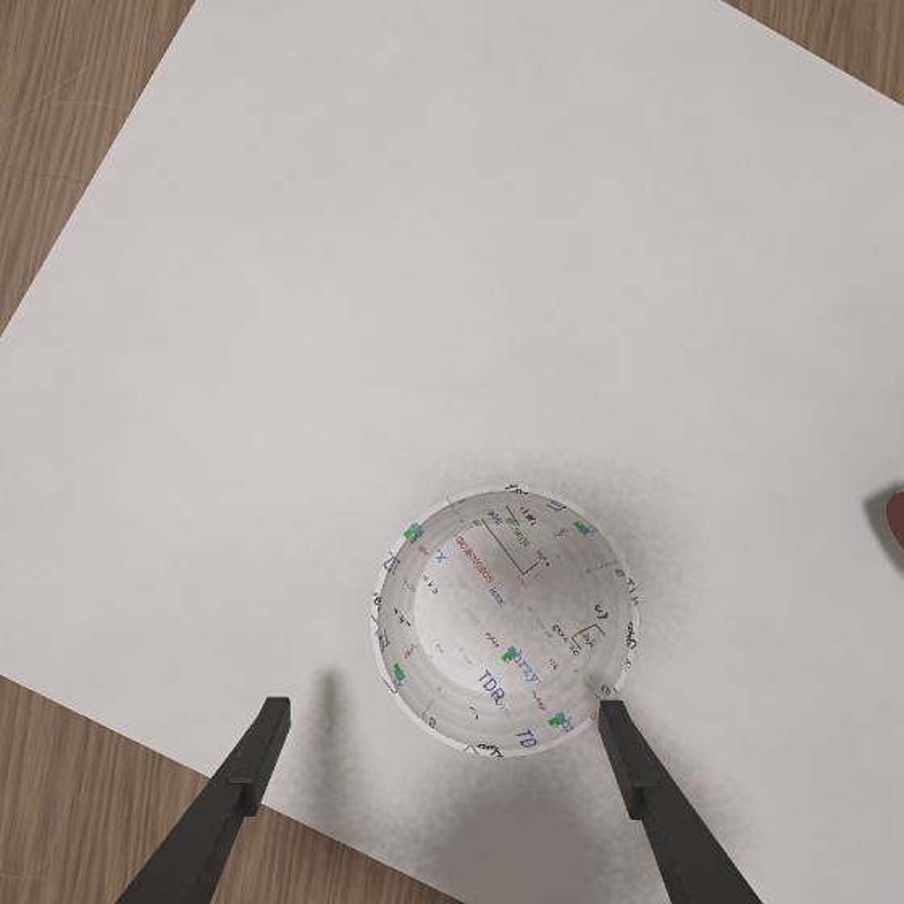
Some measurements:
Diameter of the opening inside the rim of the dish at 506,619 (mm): 77
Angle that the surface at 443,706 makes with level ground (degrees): 54
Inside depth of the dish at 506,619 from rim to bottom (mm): 17
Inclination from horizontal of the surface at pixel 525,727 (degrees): 58
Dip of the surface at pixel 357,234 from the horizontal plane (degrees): 0
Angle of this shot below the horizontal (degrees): 86
